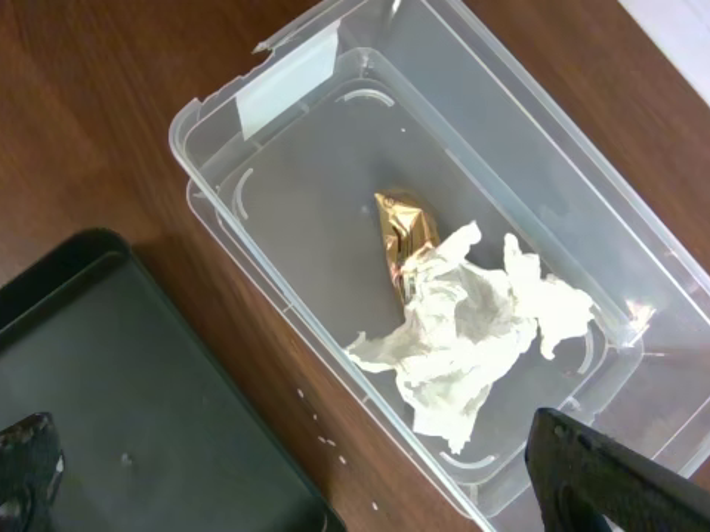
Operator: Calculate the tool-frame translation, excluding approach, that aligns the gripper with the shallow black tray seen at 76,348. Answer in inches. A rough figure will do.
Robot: Left by 6 in, down by 5 in.
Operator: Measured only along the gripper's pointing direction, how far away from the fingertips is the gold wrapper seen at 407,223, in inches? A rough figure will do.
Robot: 9 in.
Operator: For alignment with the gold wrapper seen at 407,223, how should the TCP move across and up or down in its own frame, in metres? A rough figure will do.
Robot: Right by 0.08 m, down by 0.05 m.
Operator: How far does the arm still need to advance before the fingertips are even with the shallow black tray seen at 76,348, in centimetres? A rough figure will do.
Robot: 21 cm.
